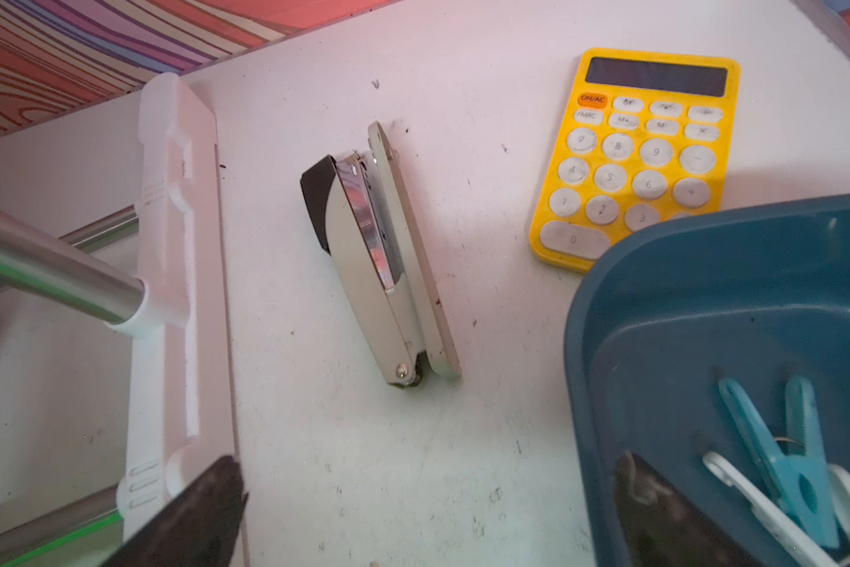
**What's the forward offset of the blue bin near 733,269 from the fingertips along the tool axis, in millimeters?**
Still 83 mm.

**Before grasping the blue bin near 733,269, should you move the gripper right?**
yep

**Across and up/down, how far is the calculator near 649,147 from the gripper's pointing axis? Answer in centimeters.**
You'd move 12.3 cm right and 4.0 cm up.

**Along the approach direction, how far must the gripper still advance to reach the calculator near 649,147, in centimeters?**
Approximately 15.9 cm.

